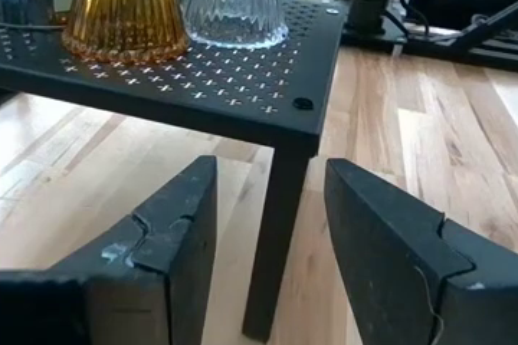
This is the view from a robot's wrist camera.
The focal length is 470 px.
What move in the plane normal to the approach direction makes the tool tip face the amber candle stick holder located at (124, 28) head-on?
Options: 66 millimetres to the right, 13 millimetres up | 66 millimetres to the left, 13 millimetres up
66 millimetres to the left, 13 millimetres up
Checking: how far is the amber candle stick holder located at (124, 28) from my camera right now?
Options: 499 millimetres | 232 millimetres
232 millimetres
